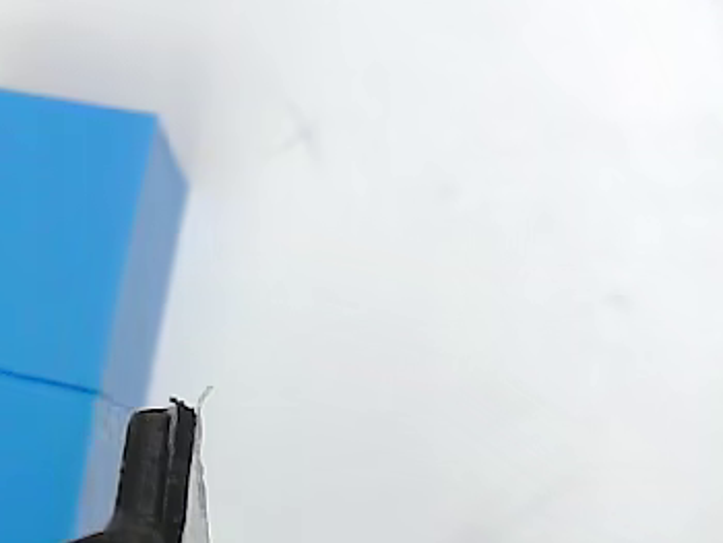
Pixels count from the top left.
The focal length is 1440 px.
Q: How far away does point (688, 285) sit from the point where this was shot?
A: 29.3 cm.
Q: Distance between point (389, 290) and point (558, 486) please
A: About 5.3 cm apart.
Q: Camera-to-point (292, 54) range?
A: 29.9 cm.
